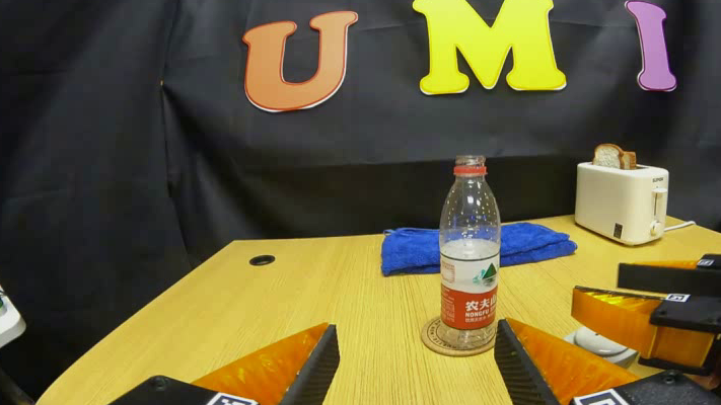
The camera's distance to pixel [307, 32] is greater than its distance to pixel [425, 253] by 5.4 in.
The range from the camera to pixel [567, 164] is 24.4 in.
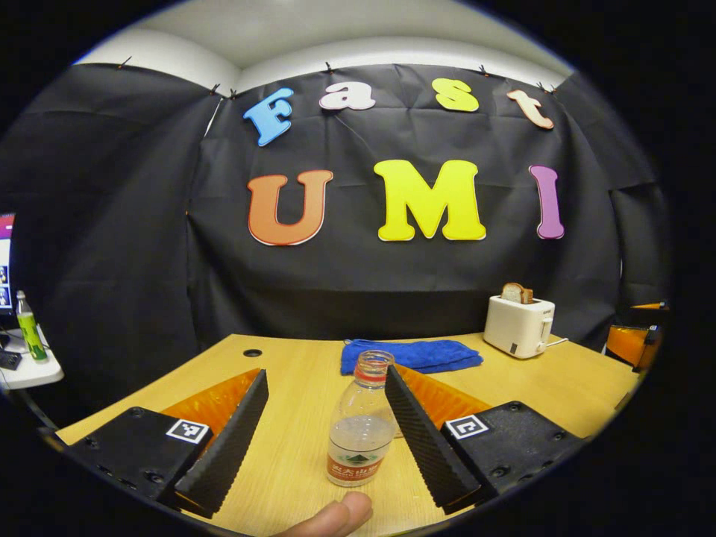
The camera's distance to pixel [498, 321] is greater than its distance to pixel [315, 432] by 11.8 in.
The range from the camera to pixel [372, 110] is 27.1 in.
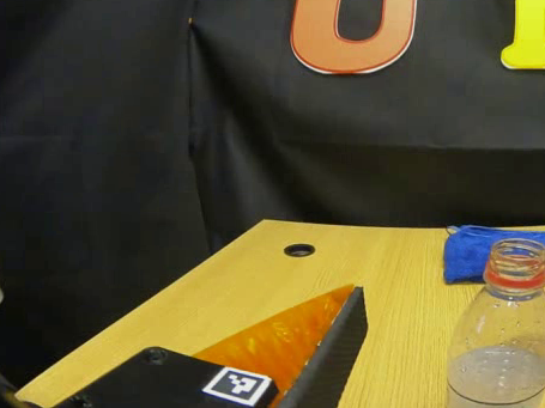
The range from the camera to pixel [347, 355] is 5.1 in.
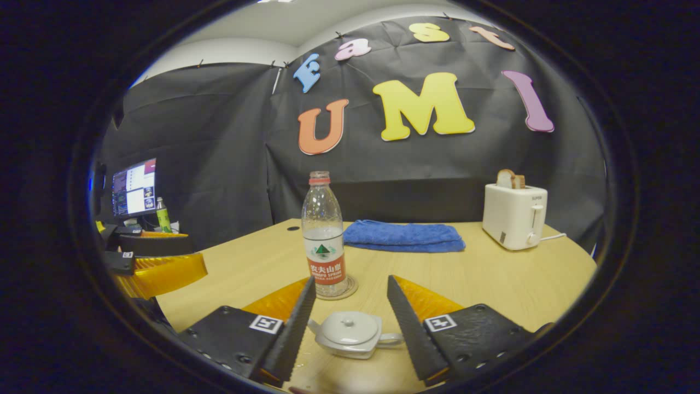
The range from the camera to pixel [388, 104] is 23.3 in.
